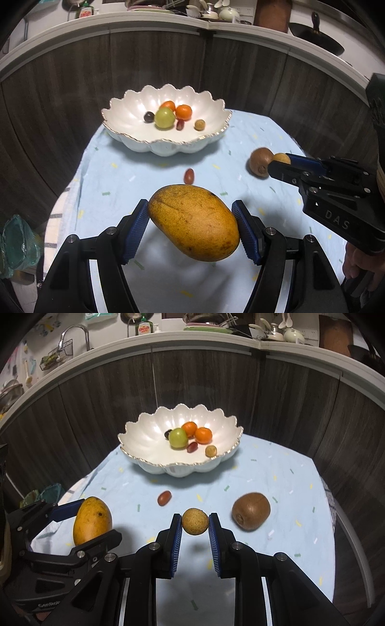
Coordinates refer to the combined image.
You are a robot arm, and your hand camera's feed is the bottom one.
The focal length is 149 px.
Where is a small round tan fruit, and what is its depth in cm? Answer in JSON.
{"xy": [194, 521], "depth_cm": 10.8}
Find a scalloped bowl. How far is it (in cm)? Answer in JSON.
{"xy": [134, 447], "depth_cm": 32.6}
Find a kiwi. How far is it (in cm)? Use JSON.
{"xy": [251, 510], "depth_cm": 19.2}
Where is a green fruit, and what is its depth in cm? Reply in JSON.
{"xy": [178, 438], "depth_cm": 32.6}
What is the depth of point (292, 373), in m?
0.317
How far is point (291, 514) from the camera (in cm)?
22.4
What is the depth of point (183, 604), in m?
0.138
